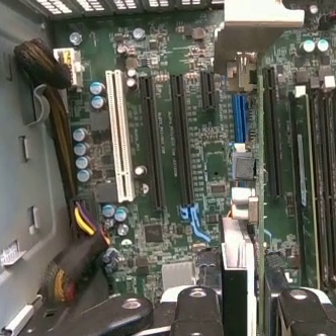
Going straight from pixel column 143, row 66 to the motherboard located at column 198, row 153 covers 7.0 centimetres.
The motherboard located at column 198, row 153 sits 27.6 centimetres from the camera.
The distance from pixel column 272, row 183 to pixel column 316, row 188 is 3.1 centimetres.
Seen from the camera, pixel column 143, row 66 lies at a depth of 27.0 centimetres.
